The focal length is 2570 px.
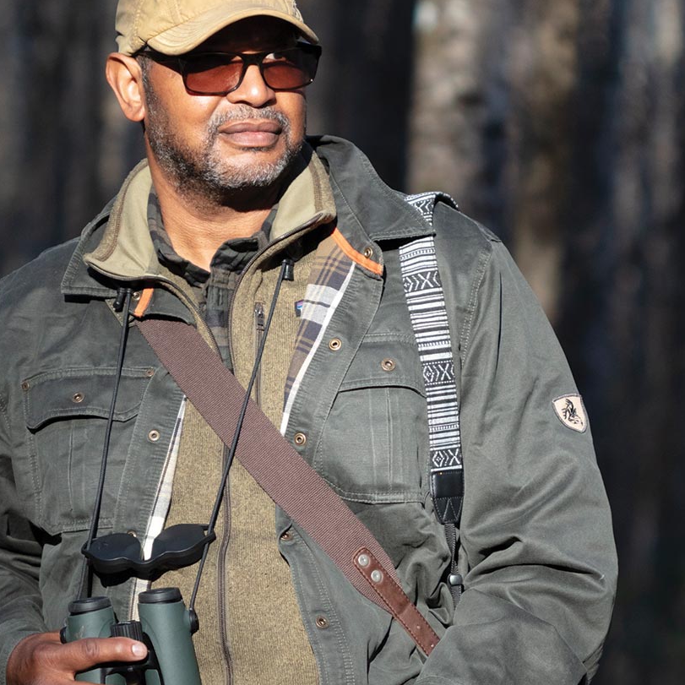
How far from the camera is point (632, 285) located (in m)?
27.2

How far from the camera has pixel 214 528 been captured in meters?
4.87

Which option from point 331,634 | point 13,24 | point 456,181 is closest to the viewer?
point 331,634

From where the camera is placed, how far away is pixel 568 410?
16.2 feet

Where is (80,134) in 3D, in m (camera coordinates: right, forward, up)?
(-3.19, 31.39, 2.53)

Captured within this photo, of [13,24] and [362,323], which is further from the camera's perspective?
[13,24]

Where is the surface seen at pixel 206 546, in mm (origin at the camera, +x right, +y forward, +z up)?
(-255, 4811, -383)

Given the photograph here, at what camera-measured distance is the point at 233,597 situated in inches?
189

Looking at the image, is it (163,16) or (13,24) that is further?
(13,24)

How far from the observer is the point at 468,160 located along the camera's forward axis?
9263 mm

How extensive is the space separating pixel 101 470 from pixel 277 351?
42 cm

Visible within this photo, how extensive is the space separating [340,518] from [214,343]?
0.54m

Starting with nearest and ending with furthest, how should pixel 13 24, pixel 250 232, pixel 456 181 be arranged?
pixel 250 232, pixel 456 181, pixel 13 24

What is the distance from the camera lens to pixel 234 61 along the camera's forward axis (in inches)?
207

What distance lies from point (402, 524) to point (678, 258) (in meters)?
20.3

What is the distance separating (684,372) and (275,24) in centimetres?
2122

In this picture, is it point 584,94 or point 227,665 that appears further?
point 584,94

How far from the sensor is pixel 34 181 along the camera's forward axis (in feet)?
110

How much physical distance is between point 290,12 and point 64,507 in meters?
1.10

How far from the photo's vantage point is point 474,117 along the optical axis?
9298 millimetres

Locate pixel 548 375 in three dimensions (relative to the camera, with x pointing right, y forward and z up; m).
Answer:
(0.40, 4.97, -0.06)

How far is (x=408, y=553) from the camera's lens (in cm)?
489

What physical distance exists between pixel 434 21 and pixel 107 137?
71.8 ft
